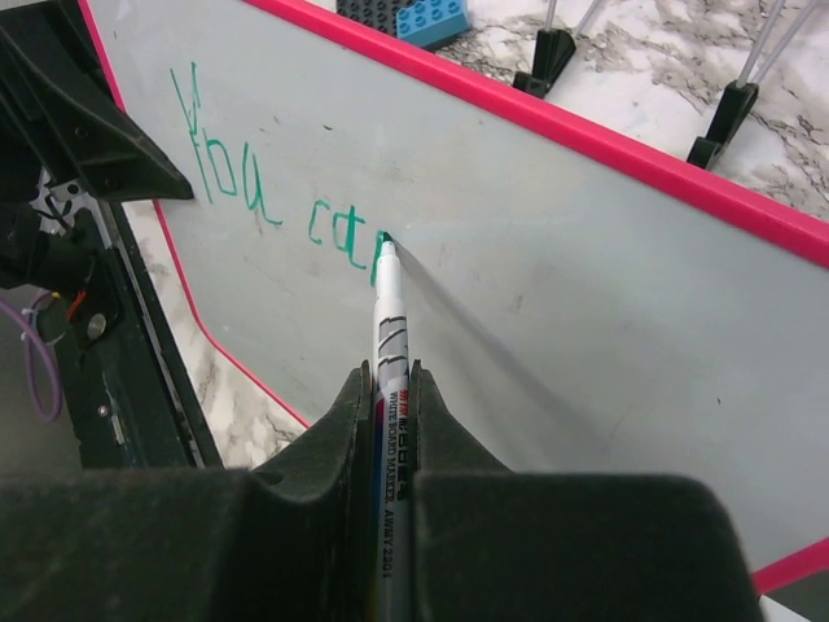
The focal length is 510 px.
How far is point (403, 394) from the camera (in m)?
0.127
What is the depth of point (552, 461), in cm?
19.2
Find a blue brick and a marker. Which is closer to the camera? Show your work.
Blue brick: pixel (430, 22), depth ~ 45.5 cm
Marker: pixel (386, 430), depth ~ 11.2 cm
Compare the depths: 11.2 < 45.5
Closer to the camera: marker
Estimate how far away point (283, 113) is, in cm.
18.5
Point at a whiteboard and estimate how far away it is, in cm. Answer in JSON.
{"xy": [666, 324], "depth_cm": 13.2}
